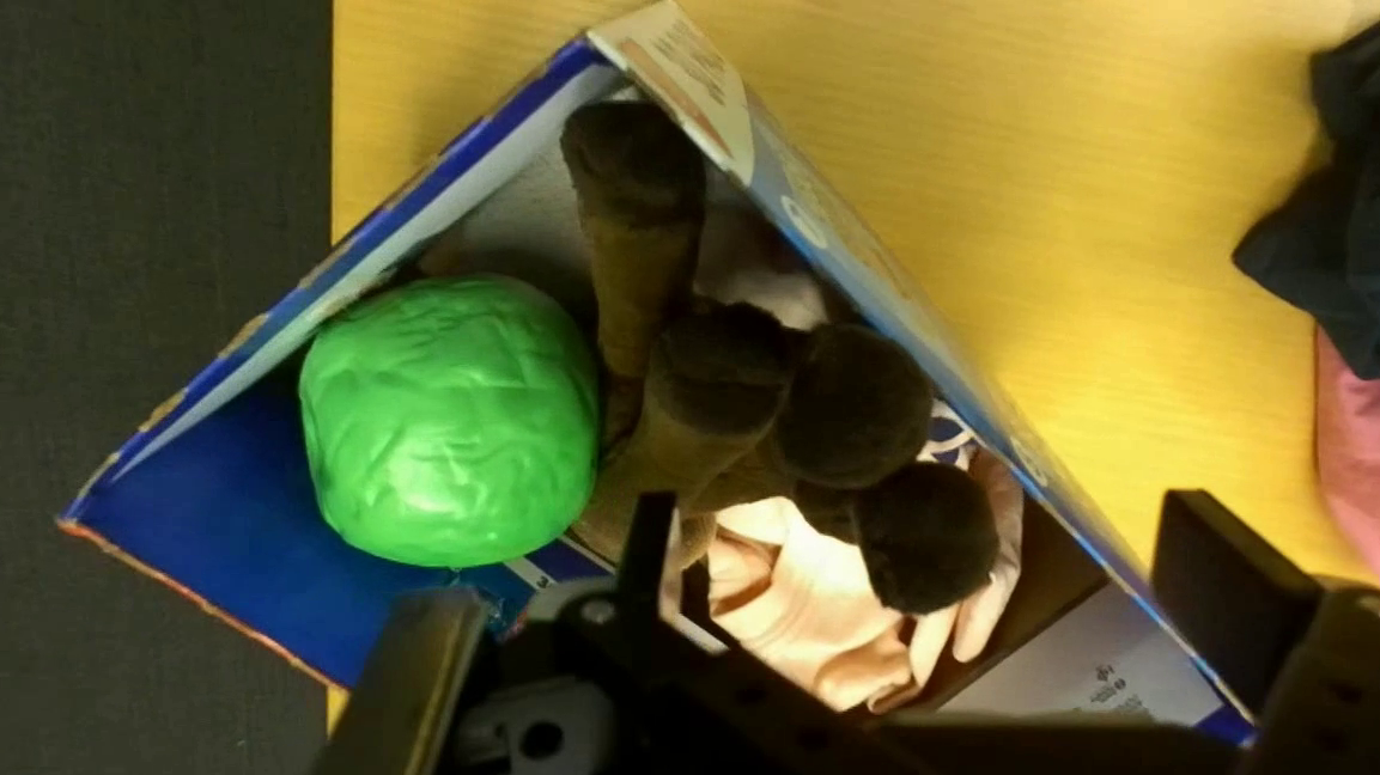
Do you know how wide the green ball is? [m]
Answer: 0.068 m
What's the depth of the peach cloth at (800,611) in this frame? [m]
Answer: 0.320 m
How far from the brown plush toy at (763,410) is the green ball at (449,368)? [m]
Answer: 0.075 m
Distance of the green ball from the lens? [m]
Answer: 0.202 m
